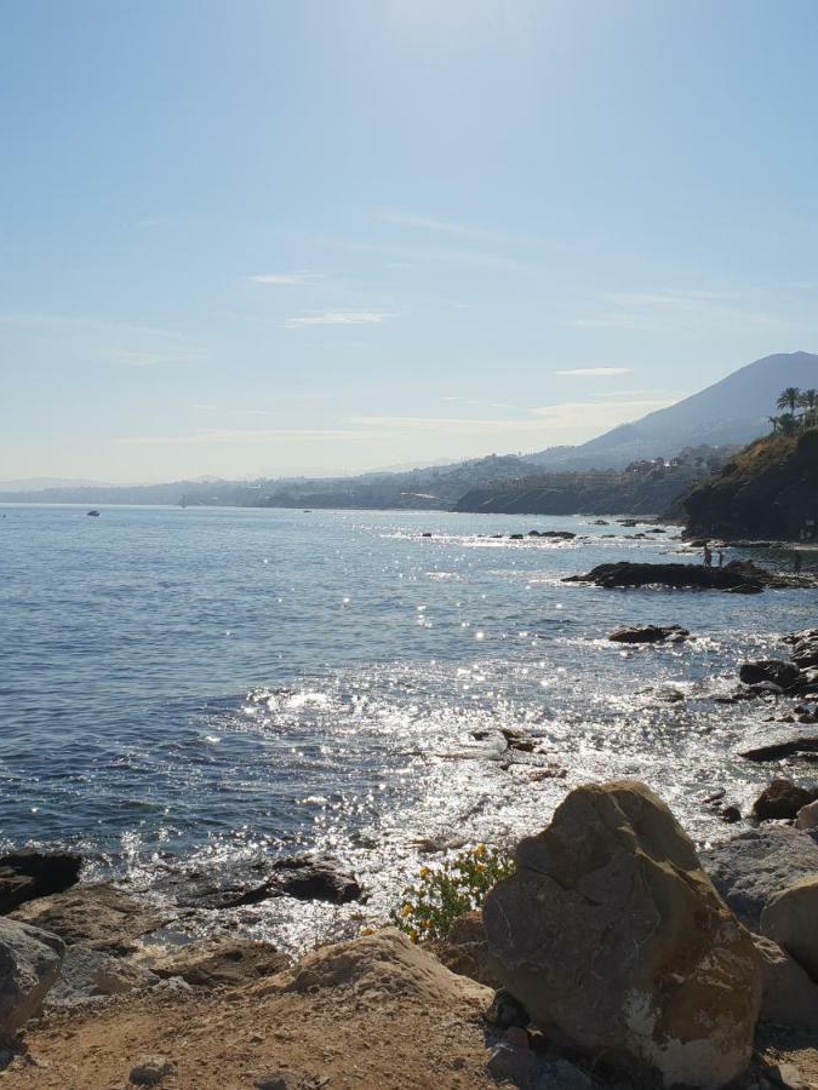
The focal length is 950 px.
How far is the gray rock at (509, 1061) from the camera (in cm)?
597.3
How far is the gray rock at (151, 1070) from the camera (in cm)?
598.4
